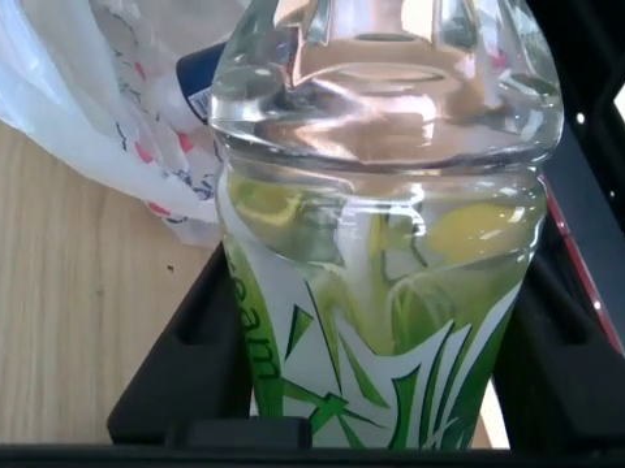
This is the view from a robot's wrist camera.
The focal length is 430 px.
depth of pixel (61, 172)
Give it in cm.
22.5 cm

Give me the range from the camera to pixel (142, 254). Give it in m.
0.268 m

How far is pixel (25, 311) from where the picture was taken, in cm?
18.1 cm

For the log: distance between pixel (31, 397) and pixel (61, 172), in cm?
11.1 cm

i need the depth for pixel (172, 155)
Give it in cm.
33.1 cm

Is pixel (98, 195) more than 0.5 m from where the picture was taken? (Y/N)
N

